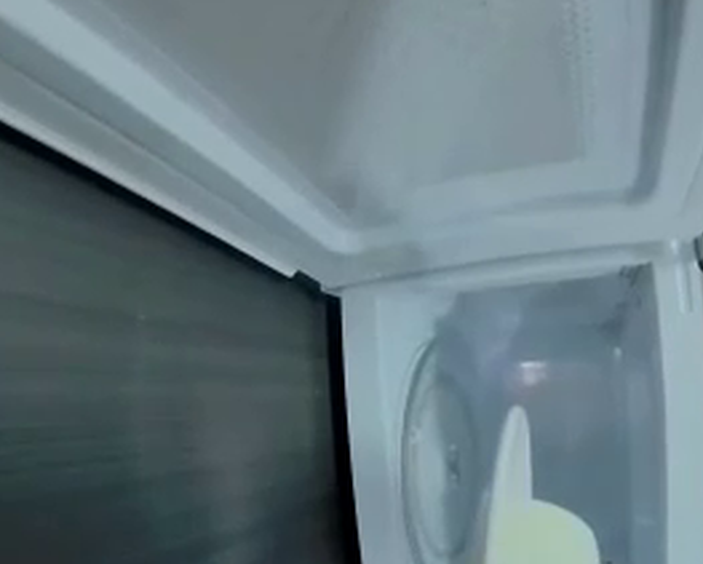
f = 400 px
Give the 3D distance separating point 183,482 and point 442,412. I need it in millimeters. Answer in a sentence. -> It's about 232 mm.
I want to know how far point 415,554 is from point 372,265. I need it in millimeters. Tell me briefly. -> Just about 202 mm.
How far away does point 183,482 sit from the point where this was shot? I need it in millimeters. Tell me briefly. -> About 180 mm.
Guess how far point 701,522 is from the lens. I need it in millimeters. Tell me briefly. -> Somewhere near 132 mm.
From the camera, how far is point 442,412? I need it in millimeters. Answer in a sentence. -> That's 342 mm.
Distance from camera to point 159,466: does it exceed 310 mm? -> no
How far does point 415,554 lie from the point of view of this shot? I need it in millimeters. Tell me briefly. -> Close to 241 mm.
